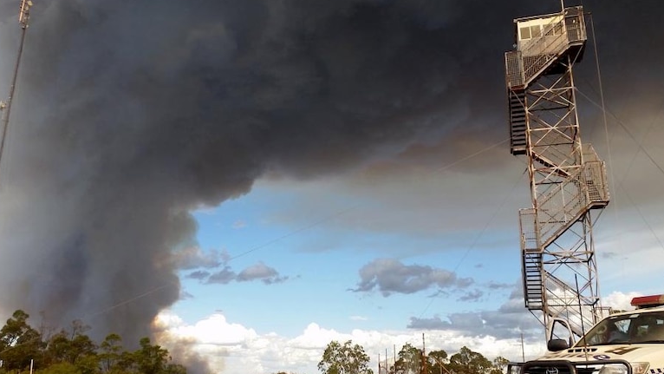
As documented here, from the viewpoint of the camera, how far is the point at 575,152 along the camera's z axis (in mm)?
28162

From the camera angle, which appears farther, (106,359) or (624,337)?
(106,359)

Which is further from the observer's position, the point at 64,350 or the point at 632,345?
the point at 64,350

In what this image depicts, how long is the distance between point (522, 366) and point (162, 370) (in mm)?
37132

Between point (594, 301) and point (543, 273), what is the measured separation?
2620 millimetres

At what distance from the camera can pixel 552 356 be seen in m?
8.88

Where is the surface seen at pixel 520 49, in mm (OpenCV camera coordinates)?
(10964, -8025, 30196)

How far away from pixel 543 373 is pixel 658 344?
1.94 meters

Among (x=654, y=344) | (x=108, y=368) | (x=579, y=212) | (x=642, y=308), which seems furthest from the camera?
(x=108, y=368)

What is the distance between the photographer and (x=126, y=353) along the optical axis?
37.7 m

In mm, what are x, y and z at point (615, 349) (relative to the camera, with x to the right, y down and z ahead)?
(4499, 2582, 8267)

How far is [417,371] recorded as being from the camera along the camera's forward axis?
3015cm

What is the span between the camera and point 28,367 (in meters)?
33.6

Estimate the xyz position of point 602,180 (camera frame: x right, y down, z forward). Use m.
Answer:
(13.80, -0.35, 26.53)

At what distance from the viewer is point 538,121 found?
1148 inches

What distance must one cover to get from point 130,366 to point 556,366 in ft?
120

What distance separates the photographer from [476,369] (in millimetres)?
40293

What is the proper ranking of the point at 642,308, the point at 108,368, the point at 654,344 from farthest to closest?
1. the point at 108,368
2. the point at 642,308
3. the point at 654,344

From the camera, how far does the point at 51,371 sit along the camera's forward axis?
86.7 ft

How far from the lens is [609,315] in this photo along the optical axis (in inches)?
402

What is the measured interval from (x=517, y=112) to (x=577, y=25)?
18.3ft

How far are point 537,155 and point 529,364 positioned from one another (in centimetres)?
2231

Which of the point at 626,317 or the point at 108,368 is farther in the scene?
the point at 108,368
